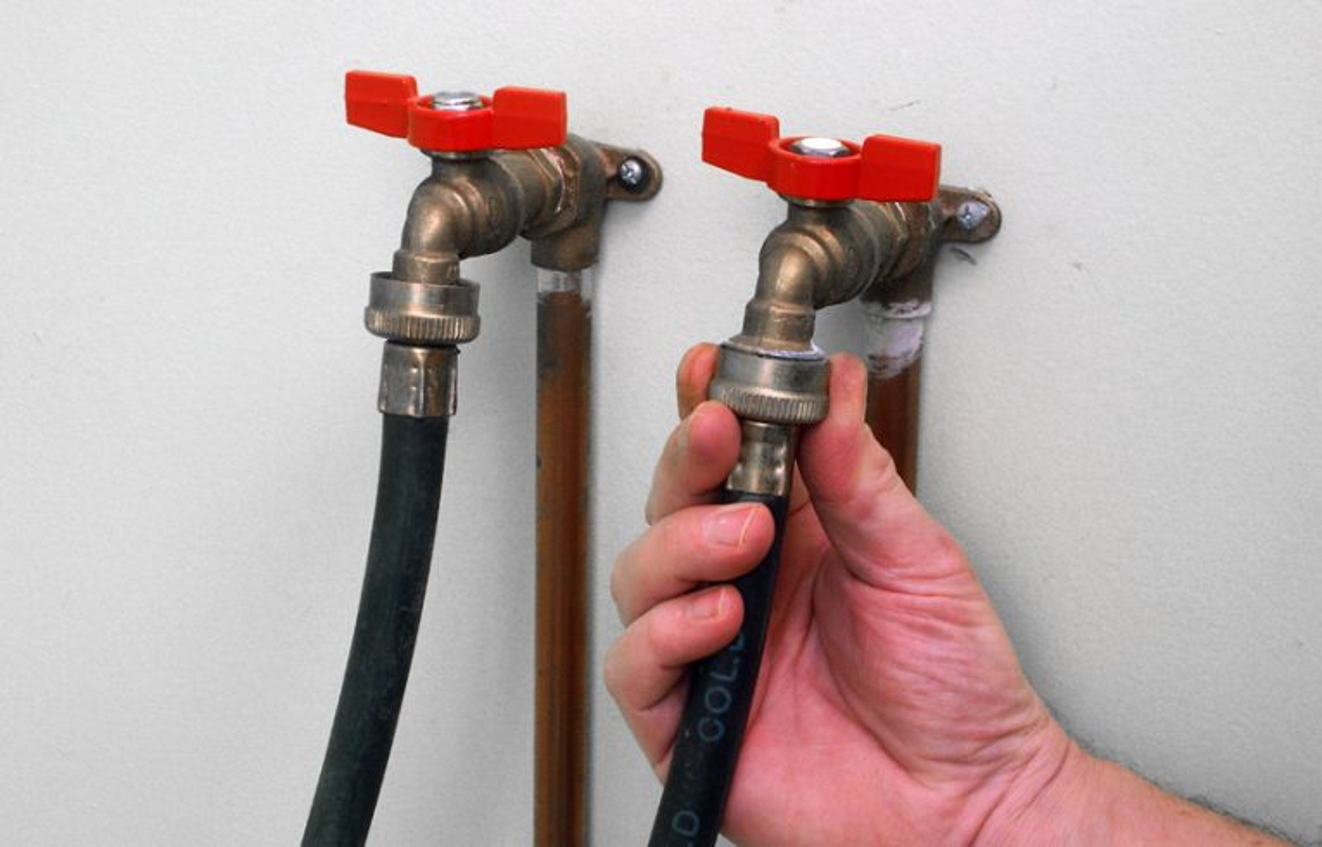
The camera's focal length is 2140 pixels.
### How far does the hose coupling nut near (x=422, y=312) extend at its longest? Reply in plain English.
Around 3.2 cm, longest side.

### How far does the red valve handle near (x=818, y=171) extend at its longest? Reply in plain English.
Around 6.4 cm, longest side.

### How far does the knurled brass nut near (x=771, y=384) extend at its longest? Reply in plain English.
Around 2.9 cm, longest side.

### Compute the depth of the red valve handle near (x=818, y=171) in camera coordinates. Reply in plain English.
Roughly 57.3 cm from the viewpoint.

